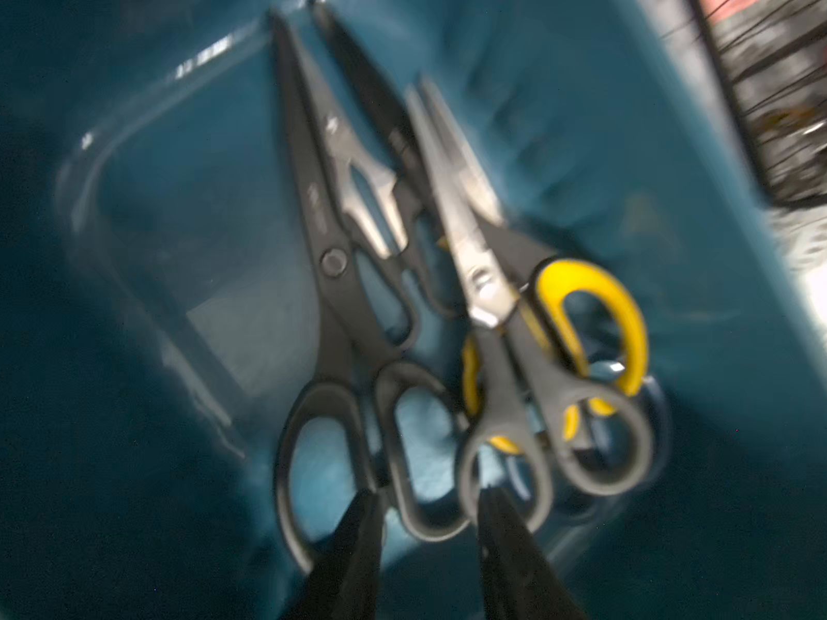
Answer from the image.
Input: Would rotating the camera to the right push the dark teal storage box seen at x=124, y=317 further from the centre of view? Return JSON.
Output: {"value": "yes"}
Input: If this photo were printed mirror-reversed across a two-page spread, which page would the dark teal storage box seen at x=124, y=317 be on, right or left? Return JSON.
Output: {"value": "right"}
